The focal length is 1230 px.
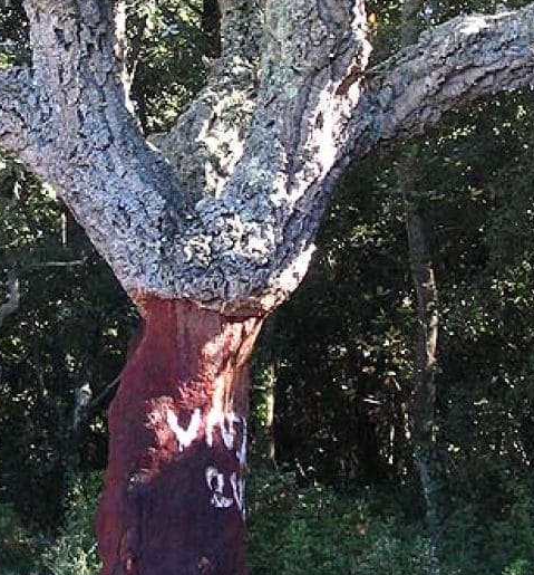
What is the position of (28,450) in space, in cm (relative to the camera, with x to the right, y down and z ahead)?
(-290, 197, 1515)

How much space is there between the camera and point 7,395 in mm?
15369

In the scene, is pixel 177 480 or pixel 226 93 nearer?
pixel 177 480

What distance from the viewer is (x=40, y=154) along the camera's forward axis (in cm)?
680

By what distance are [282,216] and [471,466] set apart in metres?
5.83

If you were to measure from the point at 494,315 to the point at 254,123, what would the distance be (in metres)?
6.35

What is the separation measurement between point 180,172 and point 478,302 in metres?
5.75

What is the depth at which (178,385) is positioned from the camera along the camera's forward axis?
6363 mm

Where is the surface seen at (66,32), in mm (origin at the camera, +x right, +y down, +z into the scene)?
(-1109, -1404, 6733)

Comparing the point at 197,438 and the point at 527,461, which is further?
the point at 527,461

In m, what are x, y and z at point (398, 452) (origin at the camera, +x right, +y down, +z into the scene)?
(1.60, 1.99, 15.03)

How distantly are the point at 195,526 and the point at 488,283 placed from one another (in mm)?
6511

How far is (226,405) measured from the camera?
6524 millimetres

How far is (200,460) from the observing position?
20.7 ft

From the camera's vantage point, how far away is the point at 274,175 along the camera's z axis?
644 centimetres

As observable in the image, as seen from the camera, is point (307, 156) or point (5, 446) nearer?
point (307, 156)

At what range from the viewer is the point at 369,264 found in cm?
1404

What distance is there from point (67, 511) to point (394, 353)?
16.2 ft

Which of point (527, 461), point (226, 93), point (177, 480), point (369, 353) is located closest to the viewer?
point (177, 480)

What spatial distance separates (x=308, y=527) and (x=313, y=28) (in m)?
4.07

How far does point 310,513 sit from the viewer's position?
9744 mm

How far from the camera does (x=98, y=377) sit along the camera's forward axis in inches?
598

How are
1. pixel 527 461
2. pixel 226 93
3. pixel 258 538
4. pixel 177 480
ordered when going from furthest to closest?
pixel 527 461
pixel 258 538
pixel 226 93
pixel 177 480
